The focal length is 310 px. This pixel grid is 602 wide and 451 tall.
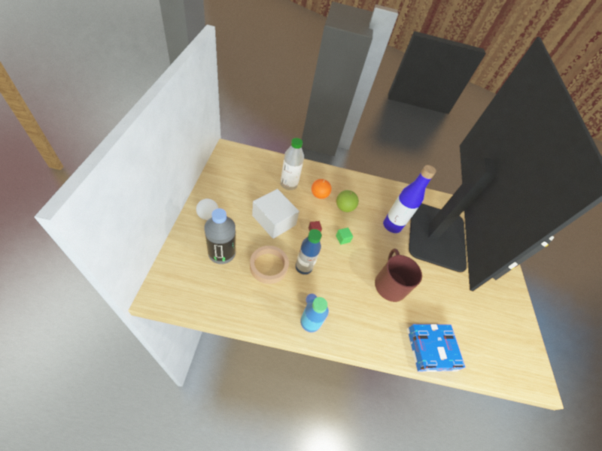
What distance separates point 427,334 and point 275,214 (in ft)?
1.517

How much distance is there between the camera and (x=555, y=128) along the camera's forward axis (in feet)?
1.851

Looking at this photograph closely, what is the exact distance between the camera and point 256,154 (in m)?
1.031

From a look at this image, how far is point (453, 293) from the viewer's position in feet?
2.742

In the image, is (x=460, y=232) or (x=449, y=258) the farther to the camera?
(x=460, y=232)

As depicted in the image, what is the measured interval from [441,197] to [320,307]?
654mm

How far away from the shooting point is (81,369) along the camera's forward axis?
1335 mm

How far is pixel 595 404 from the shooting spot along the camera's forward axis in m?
1.607

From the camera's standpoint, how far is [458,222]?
0.981m

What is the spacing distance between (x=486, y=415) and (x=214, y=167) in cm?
166.2

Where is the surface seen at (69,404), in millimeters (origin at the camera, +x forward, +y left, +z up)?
(1259, 931, -719)

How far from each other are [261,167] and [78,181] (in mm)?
598

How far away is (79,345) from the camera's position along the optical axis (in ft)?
4.551

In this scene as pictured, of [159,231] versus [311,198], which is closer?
[159,231]

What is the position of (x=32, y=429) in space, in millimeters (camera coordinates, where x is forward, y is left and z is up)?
(1195, 1024, -780)

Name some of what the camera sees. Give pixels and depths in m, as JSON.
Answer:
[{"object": "bottle", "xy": [292, 165], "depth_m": 0.880}, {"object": "monitor", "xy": [515, 178], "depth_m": 0.636}]

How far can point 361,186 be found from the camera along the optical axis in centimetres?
102.1

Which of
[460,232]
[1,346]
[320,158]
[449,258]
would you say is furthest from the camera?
[320,158]
